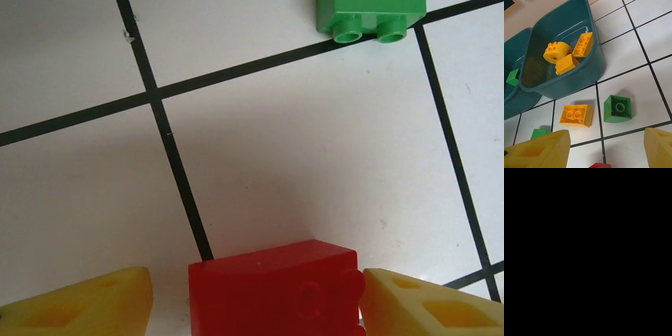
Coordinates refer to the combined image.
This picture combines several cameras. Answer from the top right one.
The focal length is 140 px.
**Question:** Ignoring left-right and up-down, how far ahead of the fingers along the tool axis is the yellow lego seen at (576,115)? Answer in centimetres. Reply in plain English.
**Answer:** For the fingertips to be even with the yellow lego seen at (576,115), the arm must advance 10.8 cm.

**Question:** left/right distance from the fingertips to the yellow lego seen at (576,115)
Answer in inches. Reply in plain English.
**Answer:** Measured sideways from the fingers, the position of the yellow lego seen at (576,115) is 1.8 in left.

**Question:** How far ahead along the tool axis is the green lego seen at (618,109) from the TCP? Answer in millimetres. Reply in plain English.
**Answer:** Along the tool axis, the green lego seen at (618,109) sits beyond the tool tip by 94 mm.

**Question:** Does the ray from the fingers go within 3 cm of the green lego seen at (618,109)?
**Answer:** no

